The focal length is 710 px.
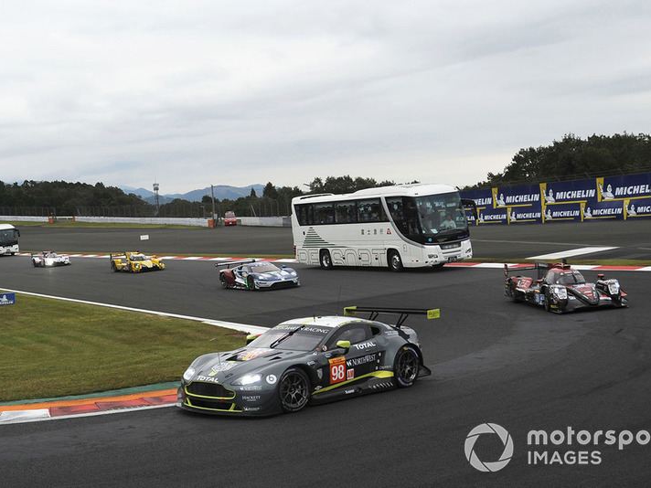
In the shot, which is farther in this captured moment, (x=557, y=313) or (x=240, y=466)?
(x=557, y=313)

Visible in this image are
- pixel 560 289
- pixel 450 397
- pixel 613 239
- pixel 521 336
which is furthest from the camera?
pixel 613 239

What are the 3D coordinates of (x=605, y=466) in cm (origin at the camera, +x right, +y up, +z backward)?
(301, -239, -764)

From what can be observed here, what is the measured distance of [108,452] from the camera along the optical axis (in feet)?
28.2

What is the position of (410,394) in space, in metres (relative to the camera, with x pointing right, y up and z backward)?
(1.38, -2.43, -11.43)

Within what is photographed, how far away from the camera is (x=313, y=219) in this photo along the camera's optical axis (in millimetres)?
35621

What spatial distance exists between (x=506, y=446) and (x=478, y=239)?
38.2 m

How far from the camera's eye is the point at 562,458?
799 cm

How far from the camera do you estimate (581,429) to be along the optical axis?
9.00m

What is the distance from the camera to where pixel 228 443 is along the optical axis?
348 inches

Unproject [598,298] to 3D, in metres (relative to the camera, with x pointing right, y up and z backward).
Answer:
(7.38, -1.47, -19.20)

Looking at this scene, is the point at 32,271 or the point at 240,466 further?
the point at 32,271

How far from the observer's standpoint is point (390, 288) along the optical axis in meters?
26.5

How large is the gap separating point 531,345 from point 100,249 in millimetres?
51547

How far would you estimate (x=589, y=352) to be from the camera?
14025 millimetres

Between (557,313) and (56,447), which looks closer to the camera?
(56,447)

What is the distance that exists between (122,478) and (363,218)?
1023 inches

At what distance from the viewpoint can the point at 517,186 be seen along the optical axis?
5956cm

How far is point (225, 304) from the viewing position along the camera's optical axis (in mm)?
25207

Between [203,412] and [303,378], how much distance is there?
1.55 metres

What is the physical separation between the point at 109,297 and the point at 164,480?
75.1ft

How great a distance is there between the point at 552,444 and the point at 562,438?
0.27 m

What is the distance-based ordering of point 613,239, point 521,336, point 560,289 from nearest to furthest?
point 521,336 < point 560,289 < point 613,239
